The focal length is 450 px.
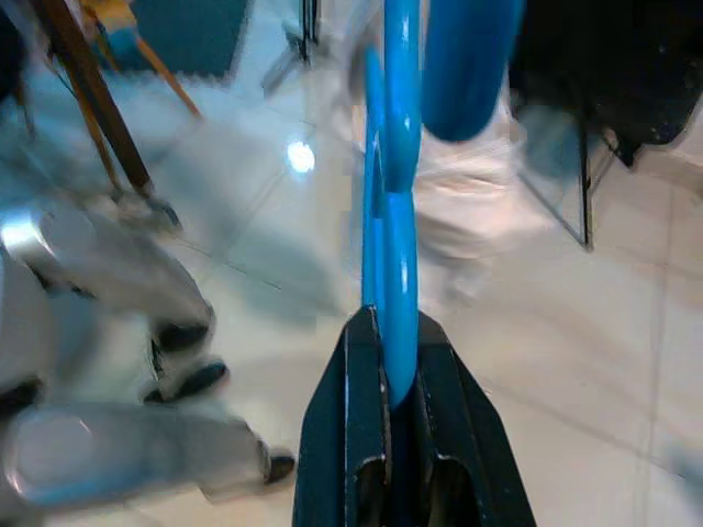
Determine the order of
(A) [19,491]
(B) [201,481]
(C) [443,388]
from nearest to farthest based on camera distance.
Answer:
(C) [443,388] → (A) [19,491] → (B) [201,481]

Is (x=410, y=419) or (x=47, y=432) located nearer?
(x=410, y=419)

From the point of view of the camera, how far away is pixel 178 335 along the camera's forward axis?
0.69 metres

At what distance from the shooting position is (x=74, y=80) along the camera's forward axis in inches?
37.98

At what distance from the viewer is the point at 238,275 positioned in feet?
3.54

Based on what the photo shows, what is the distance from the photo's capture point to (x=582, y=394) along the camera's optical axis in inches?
34.42

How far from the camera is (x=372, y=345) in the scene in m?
0.08

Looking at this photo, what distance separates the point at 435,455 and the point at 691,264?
1209 mm

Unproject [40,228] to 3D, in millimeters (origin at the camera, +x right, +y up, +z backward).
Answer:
(-285, 26, -408)

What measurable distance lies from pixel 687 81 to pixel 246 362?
1078 millimetres

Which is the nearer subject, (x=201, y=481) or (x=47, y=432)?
(x=47, y=432)

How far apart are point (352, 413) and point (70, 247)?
0.45 m

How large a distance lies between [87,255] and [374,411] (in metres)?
0.46

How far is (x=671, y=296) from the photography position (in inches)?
37.72

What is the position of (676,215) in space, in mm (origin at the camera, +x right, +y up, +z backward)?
(800, 101, -1072)

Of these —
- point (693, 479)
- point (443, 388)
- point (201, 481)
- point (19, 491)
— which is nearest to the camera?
point (443, 388)

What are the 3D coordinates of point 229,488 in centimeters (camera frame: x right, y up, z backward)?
(-16.4, -31.7, -60.3)

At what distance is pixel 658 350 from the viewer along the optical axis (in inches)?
35.62

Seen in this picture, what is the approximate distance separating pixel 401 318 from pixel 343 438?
0.02 metres

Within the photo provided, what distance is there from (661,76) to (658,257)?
0.39m

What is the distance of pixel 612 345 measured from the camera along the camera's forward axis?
0.92 meters

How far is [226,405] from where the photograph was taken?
0.89 m

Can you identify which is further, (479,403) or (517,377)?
(517,377)
